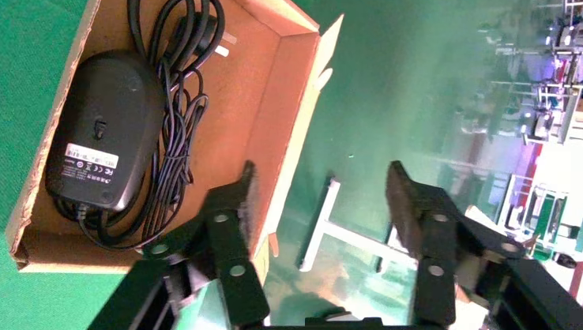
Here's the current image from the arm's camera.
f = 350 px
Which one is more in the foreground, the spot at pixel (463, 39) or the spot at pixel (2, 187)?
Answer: spot at pixel (2, 187)
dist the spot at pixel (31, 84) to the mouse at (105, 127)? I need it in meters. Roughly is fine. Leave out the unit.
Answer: 0.06
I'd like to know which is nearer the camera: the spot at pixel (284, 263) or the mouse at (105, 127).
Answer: mouse at (105, 127)
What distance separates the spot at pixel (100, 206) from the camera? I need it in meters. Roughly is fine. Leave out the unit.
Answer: 0.22
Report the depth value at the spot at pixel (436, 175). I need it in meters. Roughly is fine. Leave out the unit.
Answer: 2.68
